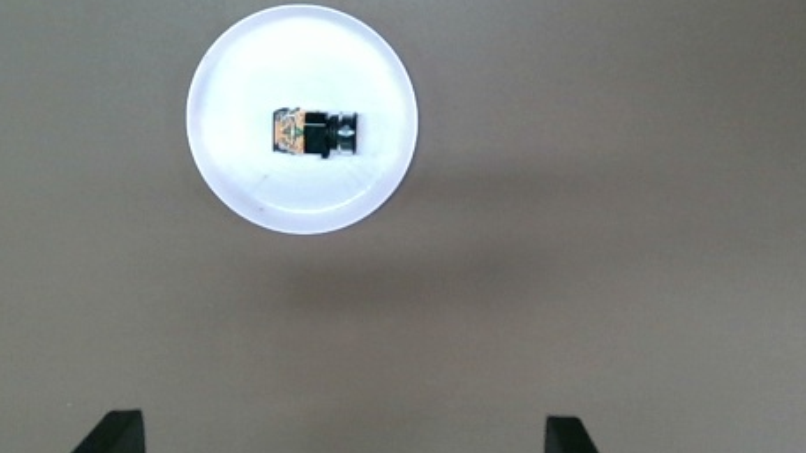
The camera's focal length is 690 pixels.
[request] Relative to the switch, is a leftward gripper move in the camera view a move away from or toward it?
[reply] toward
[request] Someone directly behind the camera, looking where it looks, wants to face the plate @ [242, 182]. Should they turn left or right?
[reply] left
